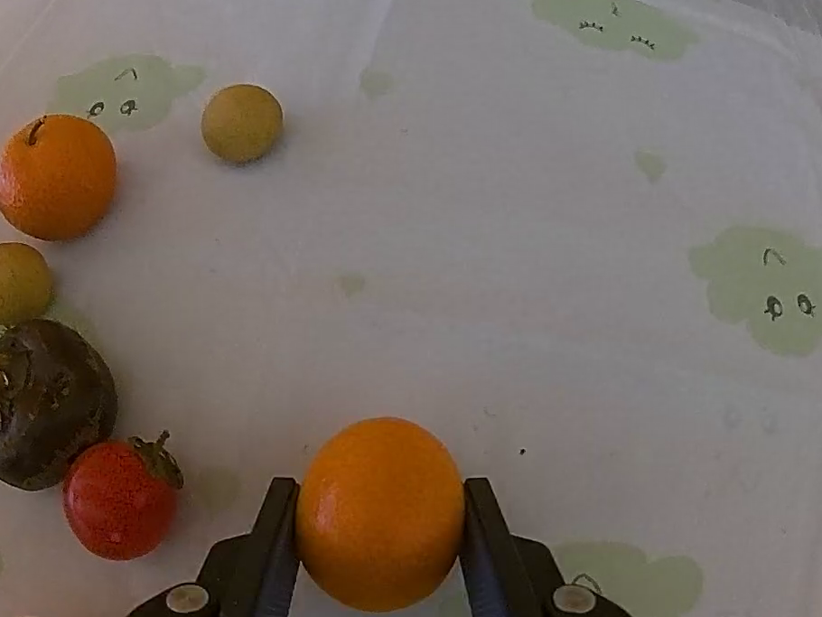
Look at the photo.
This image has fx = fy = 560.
Does moving the orange fruit located at 382,503 a short way to the right in the image take it farther from the dark brown fruit located at 41,397?
1. yes 2. no

1

Coming at the dark brown fruit located at 41,397 from the side opposite the orange fruit located at 382,503: is that the right or left in the camera image?
1. left 2. right

1

In a per-half count of items, which half's total, left or right, does the red tomato located at 121,490 add to?
1. left 2. right

1

